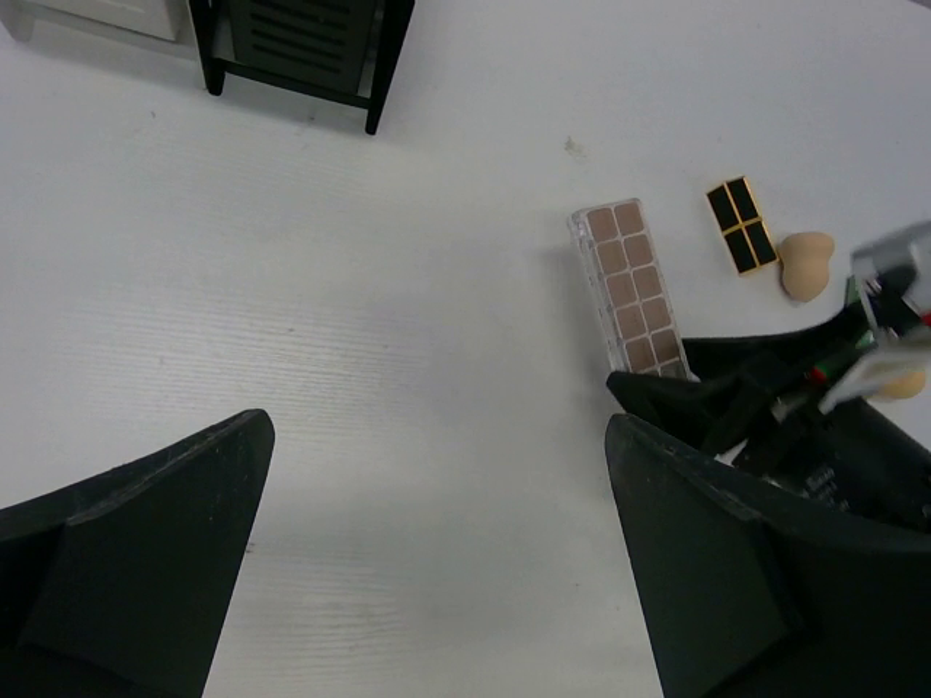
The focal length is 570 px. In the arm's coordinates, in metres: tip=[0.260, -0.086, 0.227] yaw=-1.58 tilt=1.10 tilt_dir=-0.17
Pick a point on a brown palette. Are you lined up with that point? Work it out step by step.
Brown palette: pixel (616, 243)
Going straight down, the gripper lands at: (348, 448)
Gap right in the picture ≈ 0.154 m
Gap up in the picture ≈ 0.128 m
Picture right, in the arm's axes = (cos(yaw), sin(yaw)) = (cos(-1.58), sin(-1.58)) = (-0.009, -1.000)
Picture up, in the arm's axes = (-sin(yaw), cos(yaw)) = (1.000, -0.009)
Move = gap right * picture right + gap up * picture up = 0.154 * (-0.009, -1.000) + 0.128 * (1.000, -0.009) = (0.127, -0.155) m
Goal = tip + move = (0.260, -0.086) + (0.127, -0.155) = (0.387, -0.241) m
Length of the move = sqrt(0.127^2 + (-0.155)^2) = 0.200 m
Lined up (within 0.02 m)? 0.200 >= 0.02, so no
